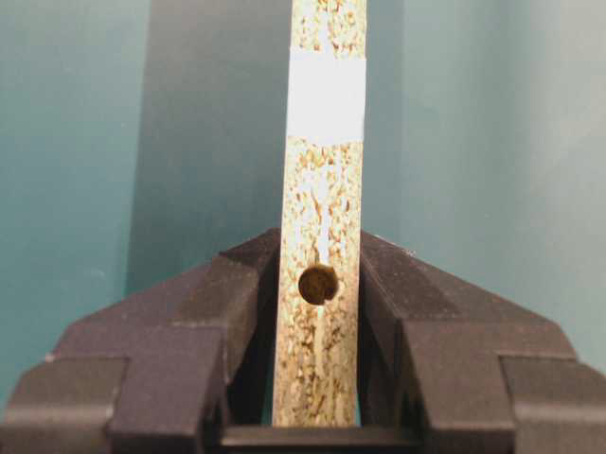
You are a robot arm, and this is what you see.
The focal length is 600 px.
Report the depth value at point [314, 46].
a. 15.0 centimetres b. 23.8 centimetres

a. 15.0 centimetres

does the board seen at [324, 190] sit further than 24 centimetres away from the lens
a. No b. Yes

a. No

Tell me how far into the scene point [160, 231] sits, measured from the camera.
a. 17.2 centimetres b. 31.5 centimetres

a. 17.2 centimetres

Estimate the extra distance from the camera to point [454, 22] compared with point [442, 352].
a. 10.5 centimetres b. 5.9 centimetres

a. 10.5 centimetres

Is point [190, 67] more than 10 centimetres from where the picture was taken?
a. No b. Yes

b. Yes

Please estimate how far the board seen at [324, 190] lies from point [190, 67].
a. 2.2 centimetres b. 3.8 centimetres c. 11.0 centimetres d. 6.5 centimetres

d. 6.5 centimetres

